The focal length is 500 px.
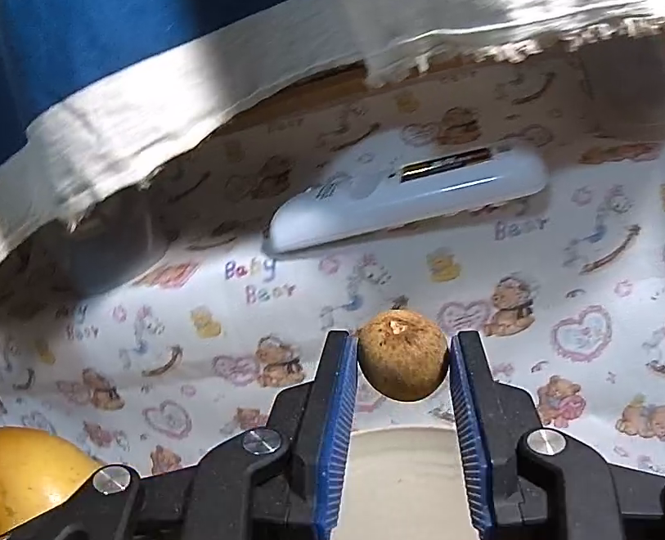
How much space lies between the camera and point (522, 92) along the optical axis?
1.038 ft

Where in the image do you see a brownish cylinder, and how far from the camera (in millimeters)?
(644, 90), 221 millimeters

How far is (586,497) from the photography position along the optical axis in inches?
2.38

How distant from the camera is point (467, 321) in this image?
262 millimetres

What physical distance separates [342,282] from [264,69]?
0.121 metres

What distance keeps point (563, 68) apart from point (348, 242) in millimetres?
208

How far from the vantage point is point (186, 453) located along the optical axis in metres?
0.323

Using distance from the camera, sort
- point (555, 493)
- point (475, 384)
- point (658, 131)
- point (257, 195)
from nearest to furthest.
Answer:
point (555, 493) → point (475, 384) → point (658, 131) → point (257, 195)

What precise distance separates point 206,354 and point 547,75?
0.957 feet

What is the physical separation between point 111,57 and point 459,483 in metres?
0.267

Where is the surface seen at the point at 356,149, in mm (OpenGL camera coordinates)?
(15, 82, -335)

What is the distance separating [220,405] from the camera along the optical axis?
30.2 centimetres

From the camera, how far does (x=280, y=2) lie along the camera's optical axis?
246 millimetres

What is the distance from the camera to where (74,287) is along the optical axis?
303 millimetres

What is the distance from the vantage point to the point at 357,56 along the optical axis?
25.7 centimetres

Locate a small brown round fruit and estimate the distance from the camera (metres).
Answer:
[403, 356], 0.118 metres

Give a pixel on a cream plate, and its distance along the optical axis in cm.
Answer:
(403, 450), 27.6 cm

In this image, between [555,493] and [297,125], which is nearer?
[555,493]

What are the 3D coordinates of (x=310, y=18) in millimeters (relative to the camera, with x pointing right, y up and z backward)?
(-15, 137, -252)

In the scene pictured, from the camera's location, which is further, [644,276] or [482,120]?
[482,120]
